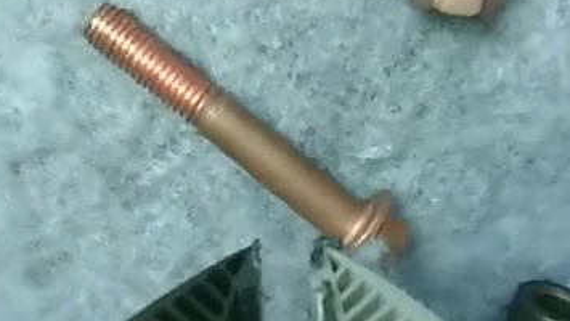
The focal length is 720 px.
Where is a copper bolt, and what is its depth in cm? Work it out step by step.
Pixel: (240, 132)
Opposite edges: (86, 24), (405, 249)
Size in the image = √((405 - 86)² + (249 - 24)²) = 390 px
Real size ≈ 7.6 cm
Depth = focal length × real size / size in the image = 720 × 7.6 / 390 = 14.0 cm
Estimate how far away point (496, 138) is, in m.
0.146
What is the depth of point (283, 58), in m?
0.145
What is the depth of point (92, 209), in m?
0.159
